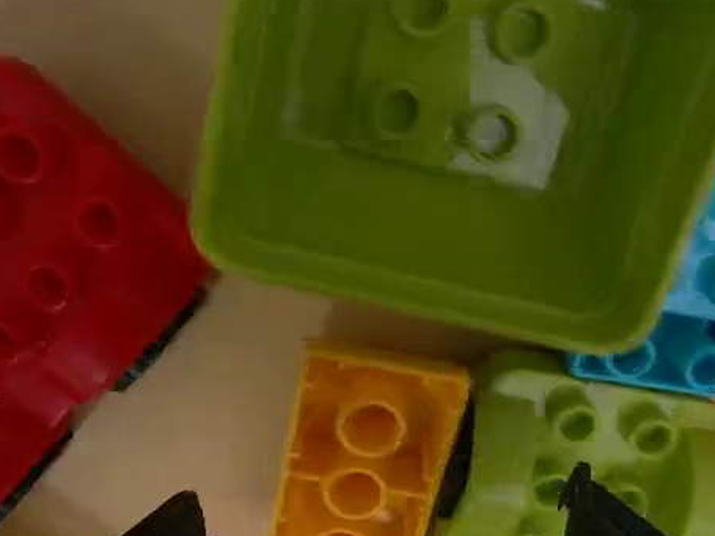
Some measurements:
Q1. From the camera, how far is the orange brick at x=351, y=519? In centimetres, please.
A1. 12.5 cm

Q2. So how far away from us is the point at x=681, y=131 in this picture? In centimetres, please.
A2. 8.6 cm

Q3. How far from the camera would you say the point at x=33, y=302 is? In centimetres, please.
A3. 10.7 cm

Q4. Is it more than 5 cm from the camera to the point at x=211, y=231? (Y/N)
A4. Y

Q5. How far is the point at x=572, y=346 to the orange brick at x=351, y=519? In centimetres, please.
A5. 6.5 cm

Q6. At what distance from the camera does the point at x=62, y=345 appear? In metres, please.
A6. 0.111 m

